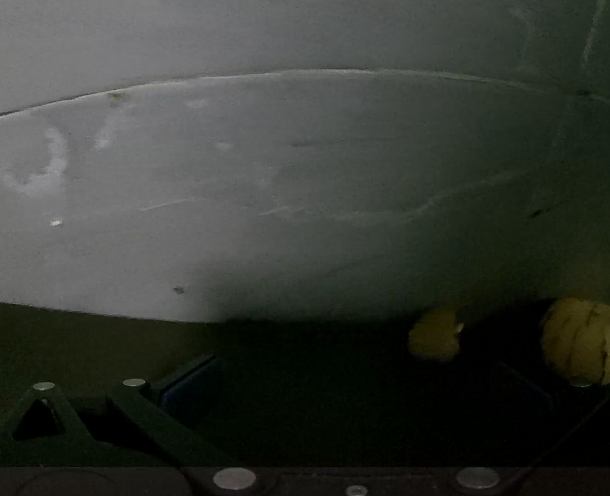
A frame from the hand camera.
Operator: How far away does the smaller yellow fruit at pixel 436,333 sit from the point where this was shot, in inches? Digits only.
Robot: 6.4
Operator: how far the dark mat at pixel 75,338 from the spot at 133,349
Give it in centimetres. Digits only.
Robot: 4.1
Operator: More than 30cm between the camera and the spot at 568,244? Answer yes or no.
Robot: No.
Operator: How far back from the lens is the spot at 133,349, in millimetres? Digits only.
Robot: 190
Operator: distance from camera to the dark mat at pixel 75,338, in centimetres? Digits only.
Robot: 19.7
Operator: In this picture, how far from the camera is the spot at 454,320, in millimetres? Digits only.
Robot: 172
